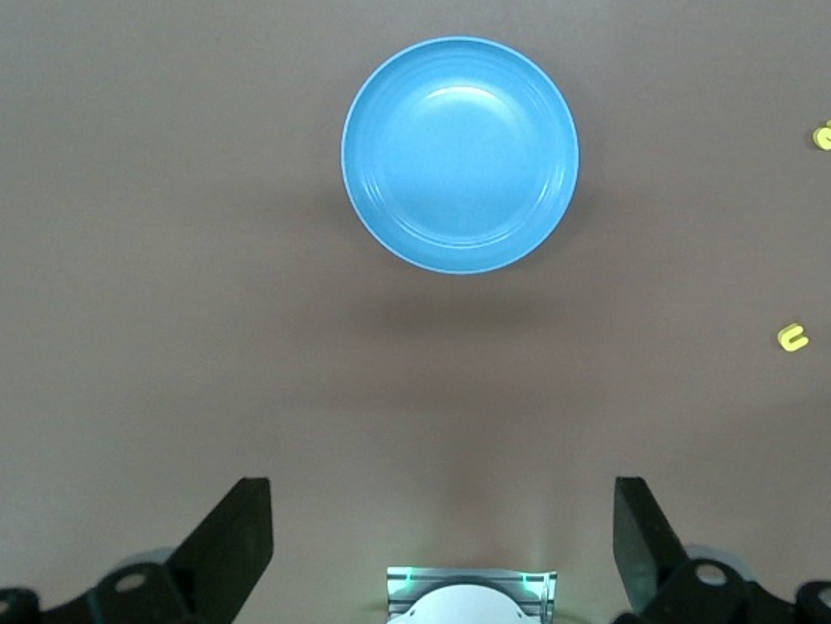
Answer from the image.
Operator: To point my fingers straight at the blue plate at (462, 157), up or down in my image?
Robot: up
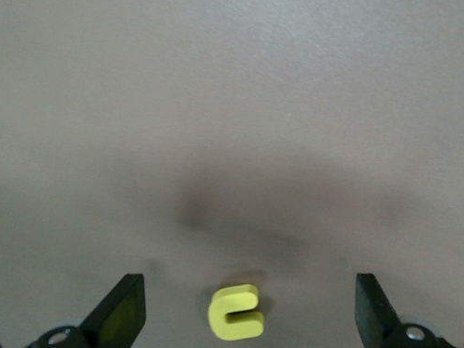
Operator: To point my fingers straight at the small yellow letter, up or down in my image?
Robot: down
